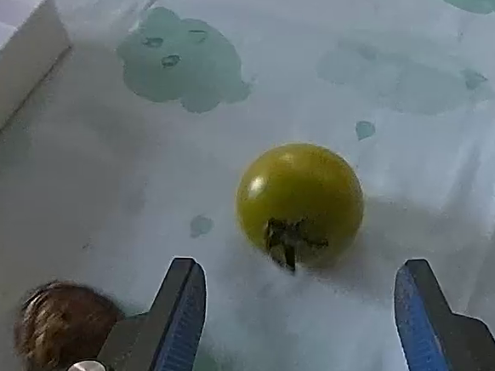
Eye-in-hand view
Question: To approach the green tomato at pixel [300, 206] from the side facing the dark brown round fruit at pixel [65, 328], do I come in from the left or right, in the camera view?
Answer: left

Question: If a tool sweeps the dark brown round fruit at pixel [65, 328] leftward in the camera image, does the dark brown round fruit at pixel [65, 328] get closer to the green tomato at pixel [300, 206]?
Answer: no

